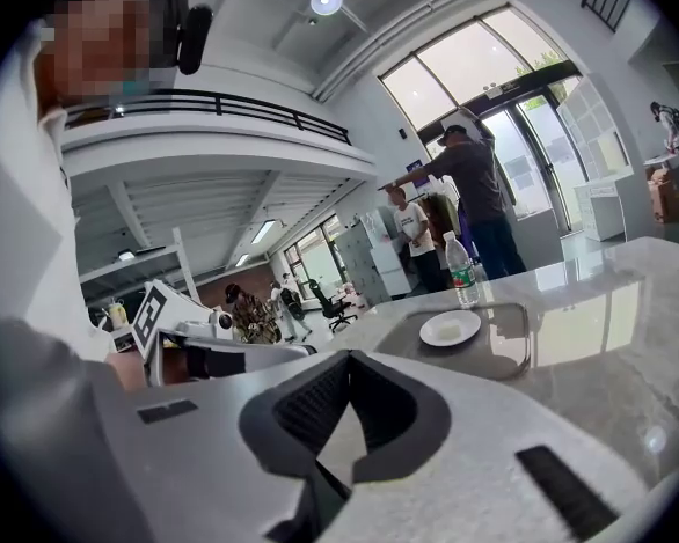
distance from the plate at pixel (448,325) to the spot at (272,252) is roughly 17.6 feet
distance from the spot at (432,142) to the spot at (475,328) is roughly 12.1 feet
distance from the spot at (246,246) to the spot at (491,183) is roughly 16.2 feet
